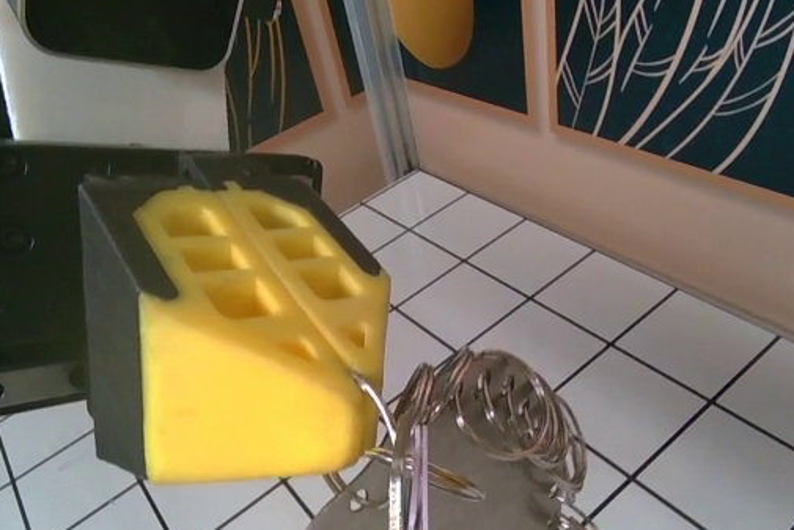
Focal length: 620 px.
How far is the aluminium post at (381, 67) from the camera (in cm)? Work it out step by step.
True span ≈ 5.2 cm
Edge pixels: (361, 72), (401, 64)
Span in pixels = sqrt((401 - 361)^2 + (72 - 64)^2) = 41 px
Distance from the camera = focal length * true span / span in pixels = 620 * 5.2 / 41 = 78.6 cm
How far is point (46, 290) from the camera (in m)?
0.137
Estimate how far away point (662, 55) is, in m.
0.507
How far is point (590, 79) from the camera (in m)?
0.579
